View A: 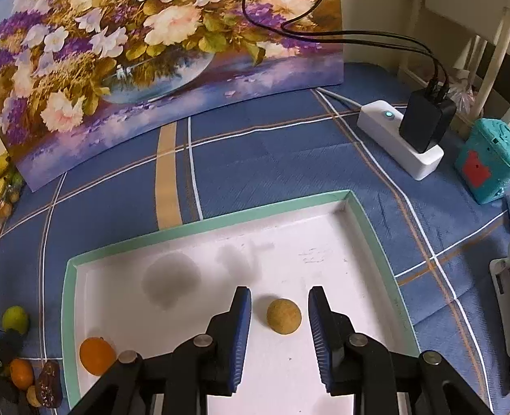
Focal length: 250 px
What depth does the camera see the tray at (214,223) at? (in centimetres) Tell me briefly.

20.9 cm, roughly.

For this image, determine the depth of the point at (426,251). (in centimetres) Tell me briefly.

The point at (426,251) sits about 19.0 cm away.

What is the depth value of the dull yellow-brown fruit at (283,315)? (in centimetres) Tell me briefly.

Maybe 16.0 cm.

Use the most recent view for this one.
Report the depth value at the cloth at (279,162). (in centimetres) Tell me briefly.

Roughly 26.6 cm.

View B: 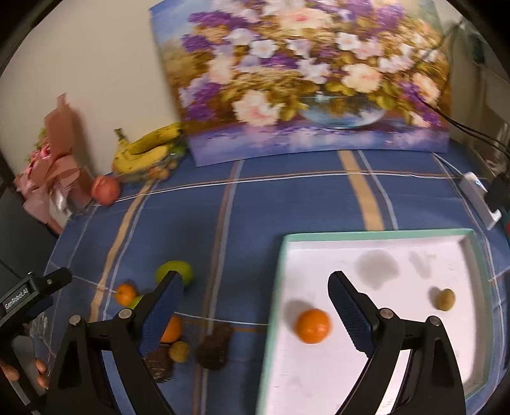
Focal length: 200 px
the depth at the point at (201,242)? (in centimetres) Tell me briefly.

Somewhere near 27.0 cm.

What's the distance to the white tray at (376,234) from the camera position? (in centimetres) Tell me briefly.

It's 19.2 cm away.

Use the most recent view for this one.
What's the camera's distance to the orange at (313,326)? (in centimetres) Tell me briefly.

Depth: 14.9 cm.

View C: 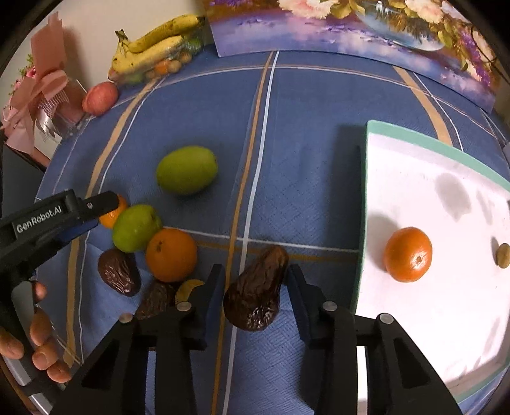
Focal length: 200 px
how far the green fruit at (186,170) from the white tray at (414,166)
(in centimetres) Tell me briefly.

Estimated: 19.3 cm.

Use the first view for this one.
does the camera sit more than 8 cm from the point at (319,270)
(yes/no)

Yes.

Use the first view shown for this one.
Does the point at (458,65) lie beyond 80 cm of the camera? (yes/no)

No.

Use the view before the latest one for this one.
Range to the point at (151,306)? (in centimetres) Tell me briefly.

Roughly 7.2 cm from the viewpoint.

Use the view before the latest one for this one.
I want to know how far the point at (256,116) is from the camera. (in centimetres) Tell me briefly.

About 31.5 cm.

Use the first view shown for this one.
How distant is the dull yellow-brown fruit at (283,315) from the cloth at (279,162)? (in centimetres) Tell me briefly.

The distance is about 16.3 cm.

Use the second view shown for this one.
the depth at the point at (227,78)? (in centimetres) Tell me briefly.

I'd say 27.1 cm.

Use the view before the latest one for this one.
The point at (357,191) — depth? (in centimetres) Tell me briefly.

25.7 cm or so.

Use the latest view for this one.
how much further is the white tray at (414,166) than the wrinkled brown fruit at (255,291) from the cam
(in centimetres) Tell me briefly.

Close to 2.4 cm.

